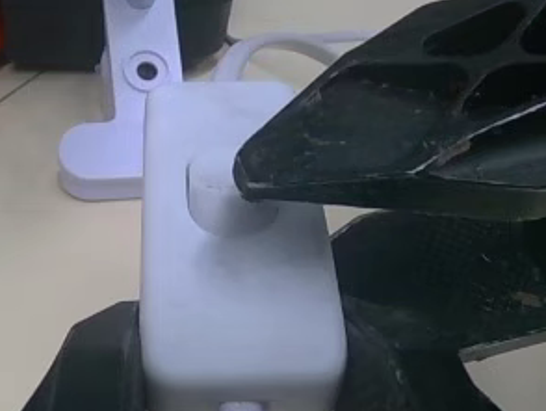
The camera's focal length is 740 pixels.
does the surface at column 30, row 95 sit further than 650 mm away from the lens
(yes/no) no
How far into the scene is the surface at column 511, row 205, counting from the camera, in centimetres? approx. 7.9 cm
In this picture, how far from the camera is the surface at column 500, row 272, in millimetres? approx. 138 mm
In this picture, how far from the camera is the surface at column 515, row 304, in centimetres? approx. 13.5 cm
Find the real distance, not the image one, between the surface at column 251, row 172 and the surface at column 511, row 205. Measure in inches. approx. 1.1 in
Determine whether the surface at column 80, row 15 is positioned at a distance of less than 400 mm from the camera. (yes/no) yes
